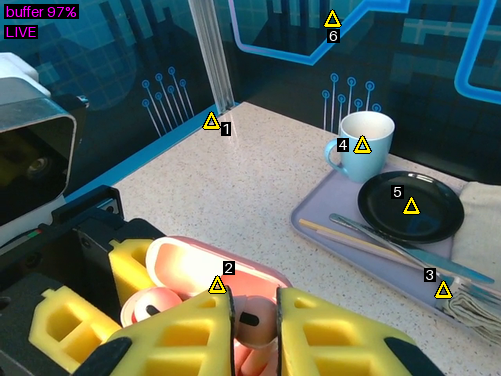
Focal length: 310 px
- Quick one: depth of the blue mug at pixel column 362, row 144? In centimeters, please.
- It's about 47.3 cm away.
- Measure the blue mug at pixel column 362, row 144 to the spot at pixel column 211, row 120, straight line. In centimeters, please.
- My estimate is 45.5 cm.
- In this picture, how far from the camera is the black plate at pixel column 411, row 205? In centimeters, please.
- It's about 48.1 cm away.
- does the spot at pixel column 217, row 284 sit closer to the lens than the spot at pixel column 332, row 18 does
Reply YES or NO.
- YES
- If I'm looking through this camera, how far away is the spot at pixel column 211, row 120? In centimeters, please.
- The camera is 81.2 cm from the spot at pixel column 211, row 120.
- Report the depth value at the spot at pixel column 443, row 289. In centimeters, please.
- It's about 38.4 cm away.
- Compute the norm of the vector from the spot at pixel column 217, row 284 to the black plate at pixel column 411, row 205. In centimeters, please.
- Roughly 45.5 cm.
